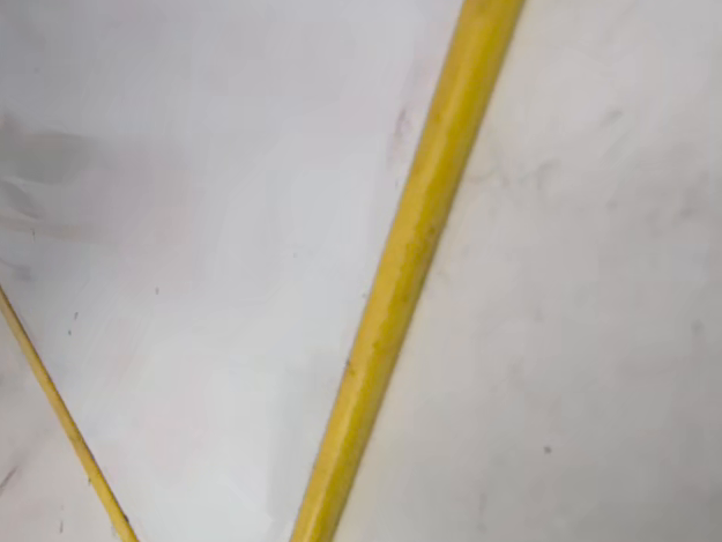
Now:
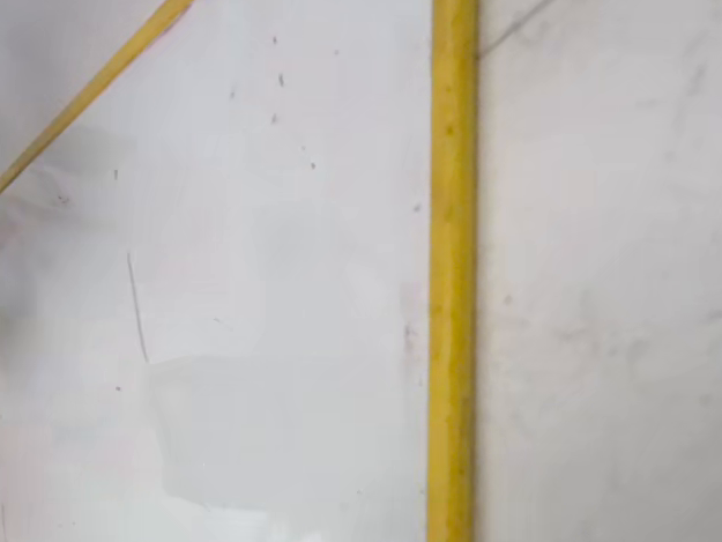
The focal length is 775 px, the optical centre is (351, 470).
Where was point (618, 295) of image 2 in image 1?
[521, 121]
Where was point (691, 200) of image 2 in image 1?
[578, 4]
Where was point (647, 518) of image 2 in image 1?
[572, 340]
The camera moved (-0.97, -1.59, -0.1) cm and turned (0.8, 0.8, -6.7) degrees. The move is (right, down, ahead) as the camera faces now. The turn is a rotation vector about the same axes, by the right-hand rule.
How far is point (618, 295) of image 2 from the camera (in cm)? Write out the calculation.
Match in image 1: (521, 121)
Lens distortion: small, but non-square pixels can throw off triangulation
Estimated depth ~ 10.0 cm
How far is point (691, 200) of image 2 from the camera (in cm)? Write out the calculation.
Match in image 1: (578, 4)
Lens distortion: small, but non-square pixels can throw off triangulation
Estimated depth ~ 9.2 cm
